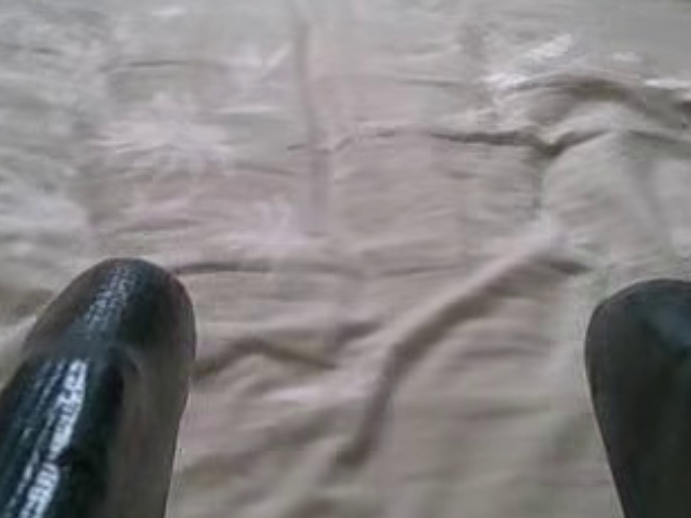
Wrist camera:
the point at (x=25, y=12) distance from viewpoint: 63.6 centimetres
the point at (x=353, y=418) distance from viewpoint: 40.3 centimetres
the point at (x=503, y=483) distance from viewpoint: 38.9 centimetres
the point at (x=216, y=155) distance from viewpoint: 54.4 centimetres
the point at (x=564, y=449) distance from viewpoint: 40.8 centimetres
